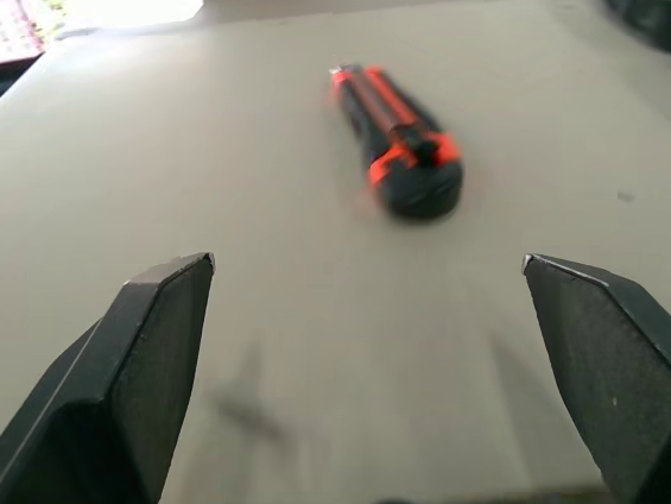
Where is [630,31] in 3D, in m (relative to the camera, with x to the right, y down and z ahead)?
(0.184, -0.138, 0.289)

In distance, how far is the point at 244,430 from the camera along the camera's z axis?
0.119m

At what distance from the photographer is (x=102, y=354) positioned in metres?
0.063

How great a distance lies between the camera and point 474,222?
0.170m

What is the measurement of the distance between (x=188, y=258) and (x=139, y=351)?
0.115 ft

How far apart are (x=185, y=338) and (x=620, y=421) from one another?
0.073 m

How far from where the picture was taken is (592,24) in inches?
11.81

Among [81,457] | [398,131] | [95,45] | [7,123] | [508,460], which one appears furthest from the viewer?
[95,45]

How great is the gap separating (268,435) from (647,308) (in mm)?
88

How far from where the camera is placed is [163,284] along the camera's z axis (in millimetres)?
77

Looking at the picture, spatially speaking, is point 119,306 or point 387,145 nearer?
point 119,306

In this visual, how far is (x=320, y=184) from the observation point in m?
0.195

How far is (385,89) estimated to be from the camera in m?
0.215

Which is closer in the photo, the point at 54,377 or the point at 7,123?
the point at 54,377

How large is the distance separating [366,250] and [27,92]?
0.907 feet

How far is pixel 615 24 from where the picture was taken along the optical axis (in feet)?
0.978

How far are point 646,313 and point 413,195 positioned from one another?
0.103m

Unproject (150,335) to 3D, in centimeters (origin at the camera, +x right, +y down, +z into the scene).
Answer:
(-2.8, 1.2, 7.0)

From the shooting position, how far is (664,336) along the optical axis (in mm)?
65

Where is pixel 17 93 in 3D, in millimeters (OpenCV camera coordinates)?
(-212, -106, 306)

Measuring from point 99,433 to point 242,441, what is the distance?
0.062 m

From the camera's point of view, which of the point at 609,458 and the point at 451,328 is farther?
the point at 451,328

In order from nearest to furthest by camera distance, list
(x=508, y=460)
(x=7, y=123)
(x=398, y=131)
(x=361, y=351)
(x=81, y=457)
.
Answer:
1. (x=81, y=457)
2. (x=508, y=460)
3. (x=361, y=351)
4. (x=398, y=131)
5. (x=7, y=123)
